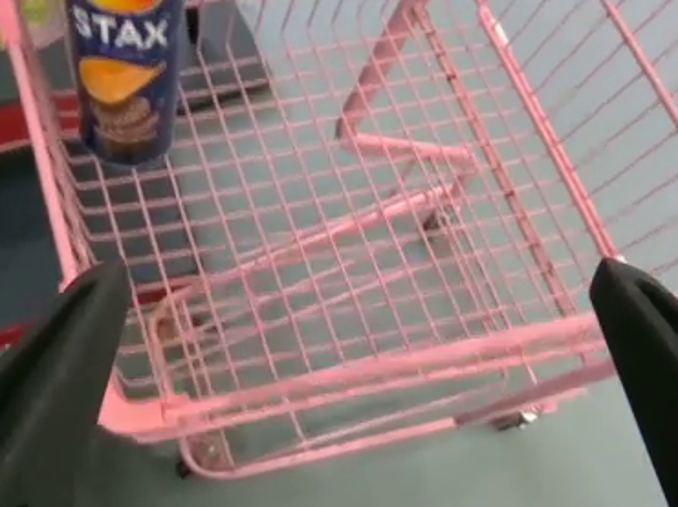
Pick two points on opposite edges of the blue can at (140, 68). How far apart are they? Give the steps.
Actual size ~ 5.9 cm
Opposite edges: (76, 68), (178, 68)
Size in the image = 178 - 76 = 102 px
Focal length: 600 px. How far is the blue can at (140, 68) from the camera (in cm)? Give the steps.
Depth = focal length * actual size / size in the image = 600 * 5.9 / 102 = 34.7 cm
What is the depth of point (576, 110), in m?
1.244
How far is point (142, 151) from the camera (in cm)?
41.8
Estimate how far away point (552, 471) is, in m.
1.009
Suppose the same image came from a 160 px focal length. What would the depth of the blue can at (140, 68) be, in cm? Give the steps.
Depth = focal length * actual size / size in the image = 160 * 5.9 / 102 = 9.3 cm
